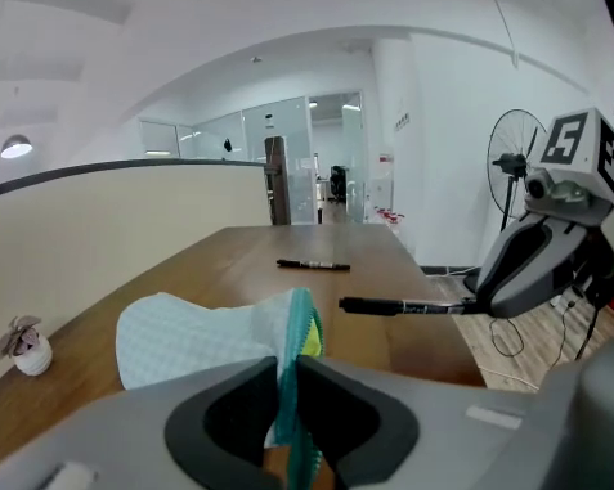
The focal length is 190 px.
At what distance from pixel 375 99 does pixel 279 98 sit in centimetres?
161.9

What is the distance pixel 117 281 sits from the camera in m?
0.30

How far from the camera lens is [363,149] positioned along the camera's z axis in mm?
3203

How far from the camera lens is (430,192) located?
1.52m

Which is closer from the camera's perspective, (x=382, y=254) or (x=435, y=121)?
(x=382, y=254)

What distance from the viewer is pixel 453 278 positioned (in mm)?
1632

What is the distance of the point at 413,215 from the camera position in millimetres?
1776

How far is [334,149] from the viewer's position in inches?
145.72

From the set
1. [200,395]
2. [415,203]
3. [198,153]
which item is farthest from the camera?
[198,153]

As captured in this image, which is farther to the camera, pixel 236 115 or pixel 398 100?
pixel 236 115

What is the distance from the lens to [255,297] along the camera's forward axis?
10.84 inches

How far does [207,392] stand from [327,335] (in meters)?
0.16

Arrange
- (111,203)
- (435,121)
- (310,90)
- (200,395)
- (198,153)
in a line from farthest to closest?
1. (198,153)
2. (310,90)
3. (435,121)
4. (111,203)
5. (200,395)

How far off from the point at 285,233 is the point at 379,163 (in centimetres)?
241.3

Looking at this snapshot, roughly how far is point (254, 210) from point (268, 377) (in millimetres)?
1011

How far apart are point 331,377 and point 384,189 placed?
2812 millimetres

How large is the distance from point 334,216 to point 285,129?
1.91 meters

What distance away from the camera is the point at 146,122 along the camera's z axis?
2456 mm

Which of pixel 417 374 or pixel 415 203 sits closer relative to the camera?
pixel 417 374

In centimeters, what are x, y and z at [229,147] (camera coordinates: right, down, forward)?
(-150.6, -200.0, 352.7)

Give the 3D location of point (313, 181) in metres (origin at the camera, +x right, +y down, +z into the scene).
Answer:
(0.130, -1.189, 3.596)

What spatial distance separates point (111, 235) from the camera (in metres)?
0.30

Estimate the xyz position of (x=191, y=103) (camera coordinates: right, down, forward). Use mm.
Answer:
(-2323, -3043, 3187)
